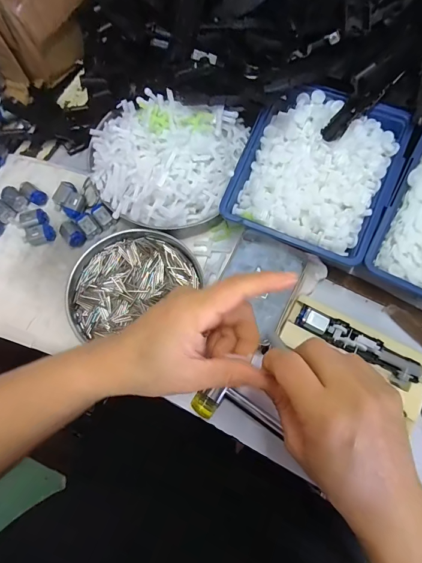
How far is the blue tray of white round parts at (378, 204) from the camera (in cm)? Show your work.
Edges: (389, 105), (324, 261)
Real span ≈ 16.6 cm
Apparent span = √((389 - 324)² + (261 - 105)²) = 169 px
Focal length ≈ 340 px
Depth = focal length × real span / apparent span = 340 × 16.6 / 169 = 33.4 cm
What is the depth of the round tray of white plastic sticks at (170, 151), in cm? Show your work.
Edges: (89, 144), (246, 144)
Real span ≈ 16.6 cm
Apparent span = 246 - 89 = 157 px
Depth = focal length × real span / apparent span = 340 × 16.6 / 157 = 35.9 cm
